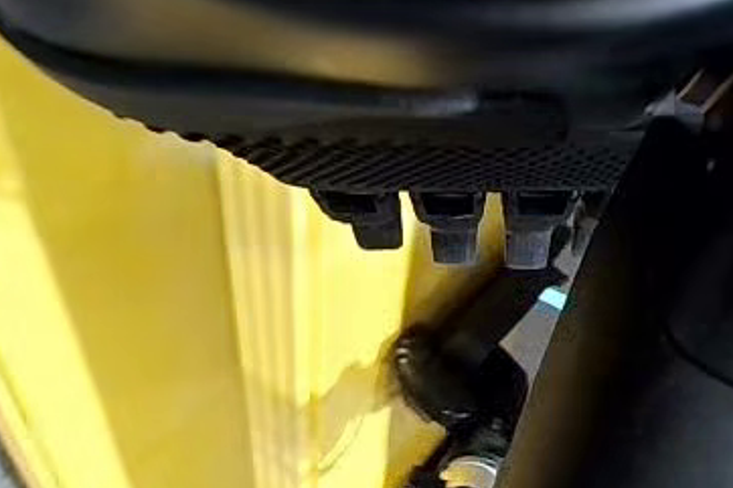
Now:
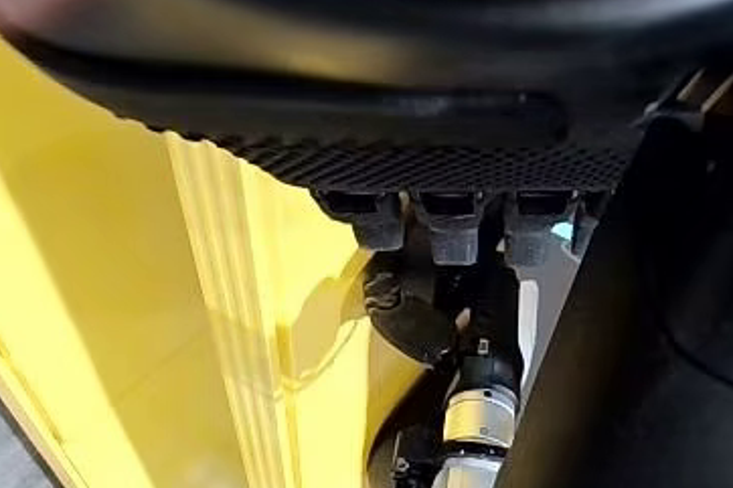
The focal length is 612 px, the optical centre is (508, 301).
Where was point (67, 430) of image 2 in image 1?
out of view
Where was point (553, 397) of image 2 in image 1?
on the gripper
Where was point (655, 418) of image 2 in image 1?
on the gripper
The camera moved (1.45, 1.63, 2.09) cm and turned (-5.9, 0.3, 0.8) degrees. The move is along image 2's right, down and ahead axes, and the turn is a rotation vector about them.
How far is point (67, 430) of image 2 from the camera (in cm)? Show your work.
In image 1: out of view, so can't triangulate
Depth by eye ≈ 82.8 cm
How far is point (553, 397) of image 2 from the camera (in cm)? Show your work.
In image 1: it moves with the camera, so can't triangulate
Depth by eye ≈ 7.3 cm
